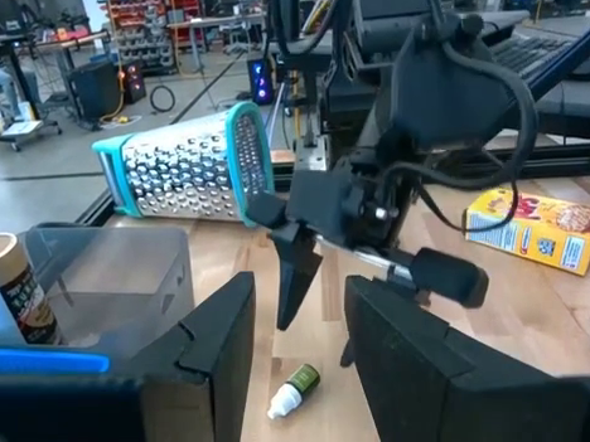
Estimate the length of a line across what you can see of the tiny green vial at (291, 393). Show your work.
Physical span ≈ 4.9 cm
Opposite edges: (268, 417), (316, 369)
Apparent span = sqrt((316 - 268)^2 + (417 - 369)^2) = 68 px
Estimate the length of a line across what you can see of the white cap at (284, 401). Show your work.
Physical span ≈ 2.7 cm
Opposite edges: (269, 417), (295, 390)
Apparent span = sqrt((295 - 269)^2 + (417 - 390)^2) = 37 px
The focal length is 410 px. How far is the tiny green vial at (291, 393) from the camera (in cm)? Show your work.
Distance = focal length * physical span / apparent span = 410 * 4.9 / 68 = 29.5 cm
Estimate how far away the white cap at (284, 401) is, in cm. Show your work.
Distance = focal length * physical span / apparent span = 410 * 2.7 / 37 = 29.9 cm
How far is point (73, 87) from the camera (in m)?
3.914
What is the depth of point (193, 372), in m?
0.058
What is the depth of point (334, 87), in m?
0.536
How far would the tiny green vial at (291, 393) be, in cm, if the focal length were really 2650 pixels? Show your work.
Distance = focal length * physical span / apparent span = 2650 * 4.9 / 68 = 191.0 cm
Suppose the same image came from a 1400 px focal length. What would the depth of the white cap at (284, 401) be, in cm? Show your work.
Distance = focal length * physical span / apparent span = 1400 * 2.7 / 37 = 102.2 cm
